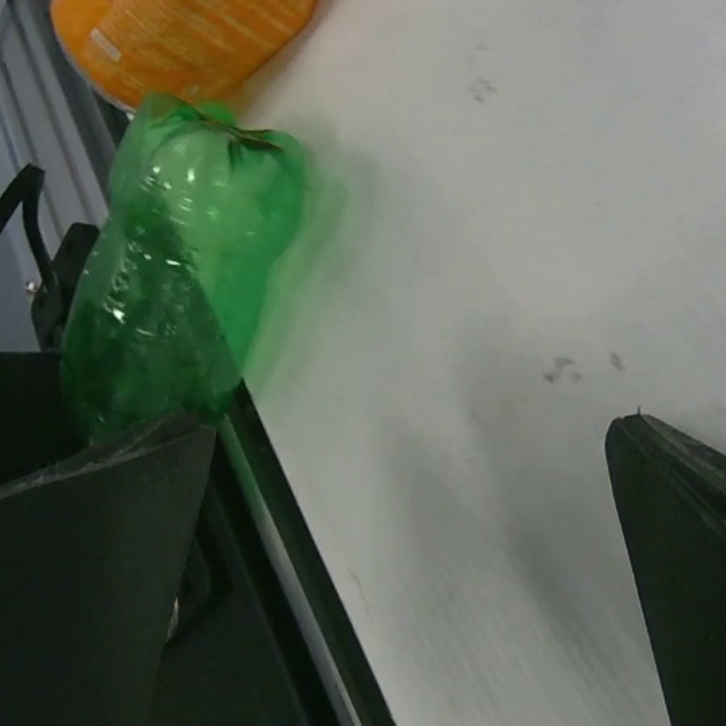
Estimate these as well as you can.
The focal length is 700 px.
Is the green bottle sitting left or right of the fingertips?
left

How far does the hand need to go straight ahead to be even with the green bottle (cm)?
7.9 centimetres

